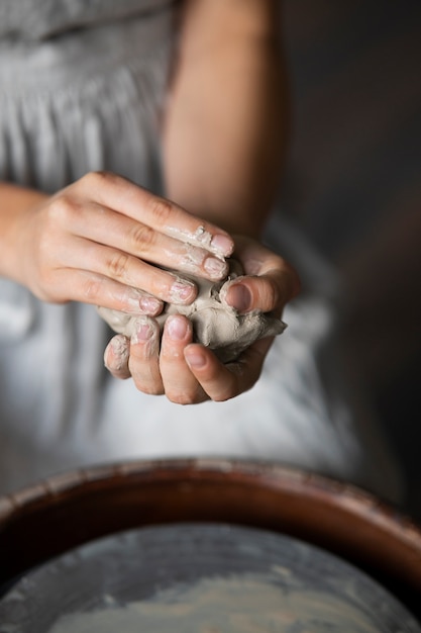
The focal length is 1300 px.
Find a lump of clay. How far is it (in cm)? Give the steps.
Location: (211, 319)
Edges: (98, 310), (284, 325)
Apparent span = √((284 − 98)² + (325 − 310)²) = 187 px
Actual span ≈ 12.5 cm
Distance = focal length × actual span / apparent span = 1300 × 12.5 / 187 = 86.9 cm
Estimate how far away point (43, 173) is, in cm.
116.8
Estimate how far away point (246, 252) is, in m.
0.942
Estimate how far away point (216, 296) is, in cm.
87.5
